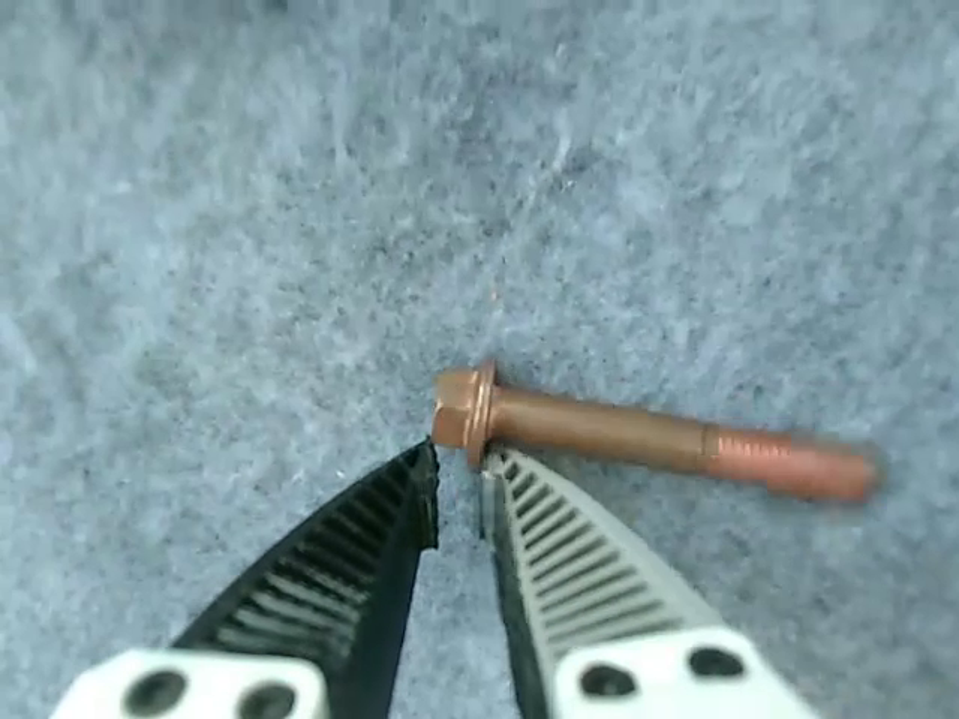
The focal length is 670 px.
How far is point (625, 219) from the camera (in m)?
0.114
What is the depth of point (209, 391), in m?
0.134
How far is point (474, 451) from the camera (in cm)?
11.4
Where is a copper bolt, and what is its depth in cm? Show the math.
Pixel: (645, 441)
Endpoints: (435, 409), (873, 452)
Apparent span = sqrt((873 - 435)^2 + (452 - 409)^2) = 440 px
True span ≈ 7.5 cm
Distance = focal length * true span / apparent span = 670 * 7.5 / 440 = 11.4 cm
